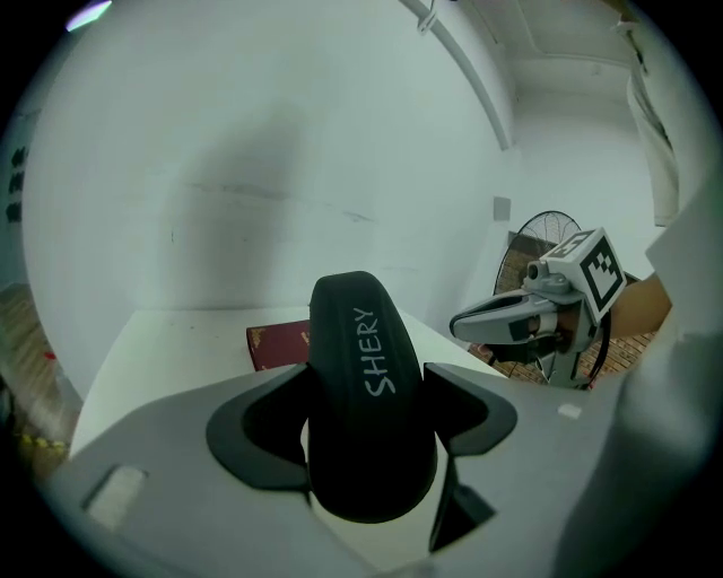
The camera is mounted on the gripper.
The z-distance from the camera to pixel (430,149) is five hundred thirty-six millimetres.
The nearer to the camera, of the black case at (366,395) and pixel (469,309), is the black case at (366,395).
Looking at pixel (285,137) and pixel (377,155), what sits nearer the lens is pixel (285,137).
